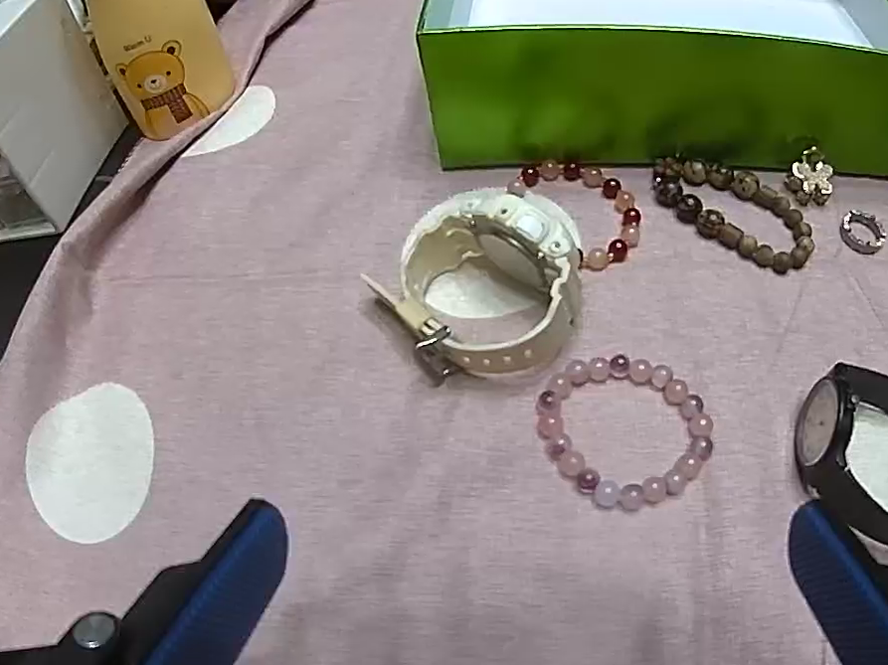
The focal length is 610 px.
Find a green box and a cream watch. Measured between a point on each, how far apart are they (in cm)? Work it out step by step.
Green box: pixel (659, 54), depth: about 22.0 cm
Cream watch: pixel (504, 229), depth: about 20.6 cm
Difference across the image: about 9.5 cm
Depth difference = 22.0 - 20.6 = 1.4 cm
Total distance = sqrt(difference across the image^2 + depth difference^2) = sqrt(9.5^2 + 1.4^2) = 9.6 cm
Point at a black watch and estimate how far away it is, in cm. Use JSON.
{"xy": [824, 421], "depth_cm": 18.1}
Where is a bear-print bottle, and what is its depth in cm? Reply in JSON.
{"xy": [156, 36], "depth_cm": 25.7}
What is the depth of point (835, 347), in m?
0.221
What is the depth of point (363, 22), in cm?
36.1
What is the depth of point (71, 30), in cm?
24.6
